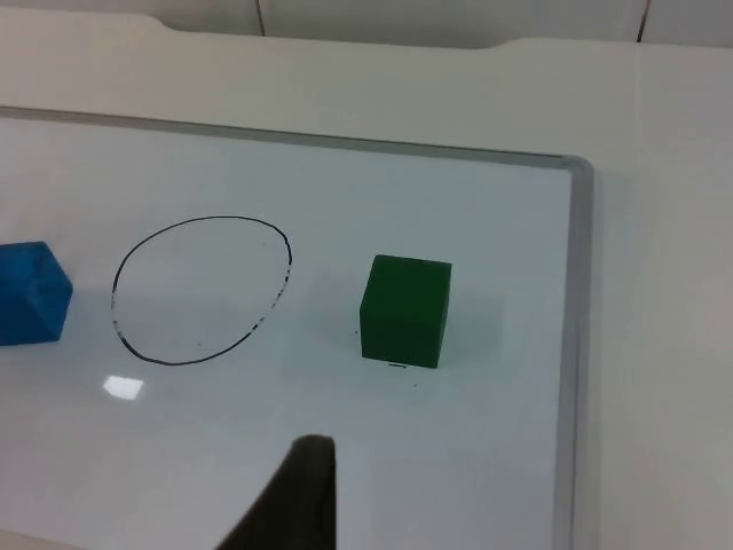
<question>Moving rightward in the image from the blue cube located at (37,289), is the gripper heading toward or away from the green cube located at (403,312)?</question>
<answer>Toward.</answer>
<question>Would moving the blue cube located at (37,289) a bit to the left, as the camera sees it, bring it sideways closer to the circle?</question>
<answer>No.</answer>
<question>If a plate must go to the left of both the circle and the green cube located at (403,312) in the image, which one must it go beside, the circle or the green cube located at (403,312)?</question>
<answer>The circle.</answer>
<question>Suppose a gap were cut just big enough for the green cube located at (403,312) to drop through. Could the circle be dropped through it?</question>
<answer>No.</answer>
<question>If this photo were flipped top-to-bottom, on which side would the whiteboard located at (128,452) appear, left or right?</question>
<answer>Left.</answer>
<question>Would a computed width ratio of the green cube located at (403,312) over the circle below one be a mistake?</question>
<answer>No.</answer>
